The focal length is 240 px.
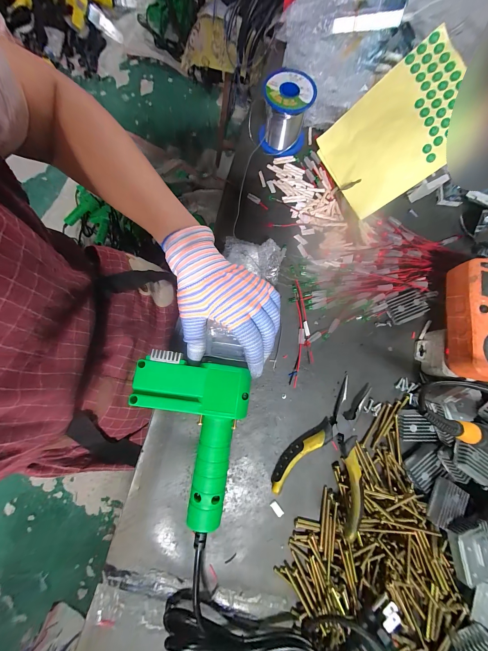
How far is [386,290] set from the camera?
0.994ft

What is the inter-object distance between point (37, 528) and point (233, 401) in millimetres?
1260

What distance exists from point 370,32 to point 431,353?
0.447 metres

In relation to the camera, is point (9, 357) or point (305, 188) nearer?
point (9, 357)

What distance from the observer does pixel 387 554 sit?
0.244 metres

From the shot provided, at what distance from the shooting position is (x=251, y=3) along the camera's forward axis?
41.6 cm

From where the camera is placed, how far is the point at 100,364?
31.0 cm

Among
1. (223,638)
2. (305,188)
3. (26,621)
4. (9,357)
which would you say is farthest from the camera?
(26,621)

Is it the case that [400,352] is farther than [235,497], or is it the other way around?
[400,352]

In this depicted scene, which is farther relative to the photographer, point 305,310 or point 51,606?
point 51,606

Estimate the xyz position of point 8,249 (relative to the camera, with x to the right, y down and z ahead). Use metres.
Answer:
(-0.172, -0.055, 0.172)

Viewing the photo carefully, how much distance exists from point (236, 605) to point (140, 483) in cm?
15.8

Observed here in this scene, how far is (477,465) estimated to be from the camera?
0.775 ft

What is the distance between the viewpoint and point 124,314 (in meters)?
0.339

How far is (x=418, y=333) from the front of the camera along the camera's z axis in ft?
0.996

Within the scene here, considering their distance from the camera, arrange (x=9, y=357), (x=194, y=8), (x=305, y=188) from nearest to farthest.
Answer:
(x=9, y=357) → (x=305, y=188) → (x=194, y=8)

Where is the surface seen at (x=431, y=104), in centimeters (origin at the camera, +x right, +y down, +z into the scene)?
(21.9, -25.7, 27.5)

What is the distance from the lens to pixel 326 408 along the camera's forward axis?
0.285m

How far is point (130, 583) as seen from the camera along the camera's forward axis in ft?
0.809

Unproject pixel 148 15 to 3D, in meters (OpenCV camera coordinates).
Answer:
(-0.608, -1.983, 1.509)

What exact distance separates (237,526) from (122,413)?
201 millimetres

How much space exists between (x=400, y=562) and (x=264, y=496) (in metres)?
0.144

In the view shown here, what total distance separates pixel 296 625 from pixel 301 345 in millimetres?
291
